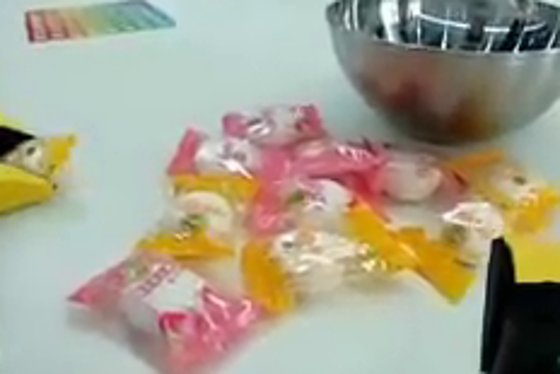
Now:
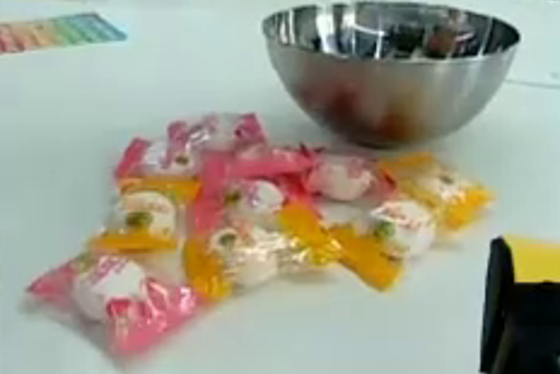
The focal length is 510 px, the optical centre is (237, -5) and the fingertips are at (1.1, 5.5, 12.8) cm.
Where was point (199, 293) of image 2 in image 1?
[260, 305]
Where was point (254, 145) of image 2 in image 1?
[316, 141]
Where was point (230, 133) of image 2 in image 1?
[289, 127]
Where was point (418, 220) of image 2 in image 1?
[493, 224]
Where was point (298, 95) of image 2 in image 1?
[362, 87]
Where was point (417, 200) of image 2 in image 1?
[490, 201]
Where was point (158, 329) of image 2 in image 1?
[215, 345]
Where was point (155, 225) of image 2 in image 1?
[212, 229]
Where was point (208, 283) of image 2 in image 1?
[271, 294]
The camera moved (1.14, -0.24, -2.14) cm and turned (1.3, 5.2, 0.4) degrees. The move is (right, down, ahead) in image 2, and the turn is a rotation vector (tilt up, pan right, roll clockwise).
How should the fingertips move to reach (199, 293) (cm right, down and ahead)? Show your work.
Same point in image 1: (260, 305)
Lens distortion: large, but it has little effect on this depth
With the camera's turn undone = (260, 305) rotated by (-1.3, -5.2, -0.4) degrees = (216, 321)
Parallax in y = 321 − 293 = 28 px
Pixels from centre = 321 − (-5) = 326 px
Depth = (focal length × move down − pixels from centre × move ahead) ÷ parallax = (510 × (-0.24) − 326 × (-2.14)) ÷ 28 = (-122.4 − (-697.64)) ÷ 28 = 575.24 ÷ 28 = 20.5 cm
Right of the camera ≈ -1.8 cm
Down from the camera ≈ 13.6 cm
Offset = (right, down, depth) − fingertips = (-1.8, 13.6, 20.5) − (1.1, 5.5, 12.8) = (-2.9, 8.1, 7.7) cm
Is that point where the fingertips would close? no
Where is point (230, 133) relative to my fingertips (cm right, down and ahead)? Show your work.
Same point in image 1: (289, 127)
Lens distortion: too large to triangulate
Depth ≈ 36.4 cm
Right of the camera ≈ -0.5 cm
Down from the camera ≈ 10.1 cm
Offset = (right, down, depth) − fingertips = (-0.5, 10.1, 36.4) − (1.1, 5.5, 12.8) = (-1.6, 4.6, 23.6) cm
Is that point where the fingertips would close? no
